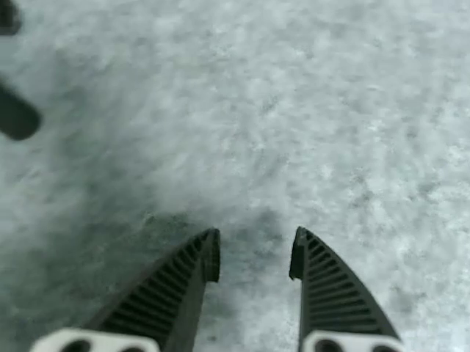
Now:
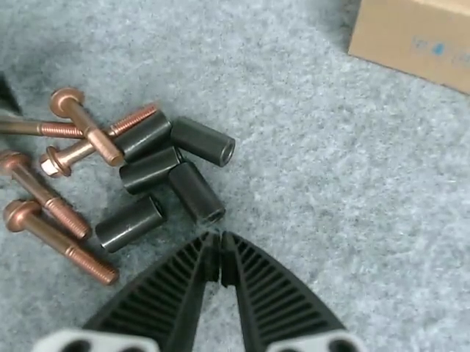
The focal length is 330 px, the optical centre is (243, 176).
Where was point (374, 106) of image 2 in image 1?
out of view
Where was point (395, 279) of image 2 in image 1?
[226, 81]
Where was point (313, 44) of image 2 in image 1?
out of view
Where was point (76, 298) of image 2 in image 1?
out of view
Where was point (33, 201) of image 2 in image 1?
out of view
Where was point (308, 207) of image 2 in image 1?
[121, 39]
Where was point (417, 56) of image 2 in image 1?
out of view
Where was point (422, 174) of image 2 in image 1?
out of view
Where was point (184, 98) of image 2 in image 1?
out of view
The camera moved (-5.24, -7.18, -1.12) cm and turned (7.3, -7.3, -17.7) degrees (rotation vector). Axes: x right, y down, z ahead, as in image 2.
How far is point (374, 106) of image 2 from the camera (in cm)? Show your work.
Match in image 1: out of view, so can't triangulate
Depth: about 19.4 cm
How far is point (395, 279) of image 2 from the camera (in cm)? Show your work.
Match in image 1: (226, 81)
Lens distortion: small
Without the rotation = (226, 81) rotated by (-7.3, 7.3, 17.7) degrees = (290, 130)
Shift in y = 130 - 279 = -149 px
Pixels from centre = 130 - 176 = -46 px
Depth = (focal length * move down - pixels from centre * move ahead) / shift = (330 * (-7.18) - (-46) * (-1.12)) / (-149) = (-2369.4 - 51.52) / (-149) = -2420.92 / (-149) = 16.2 cm
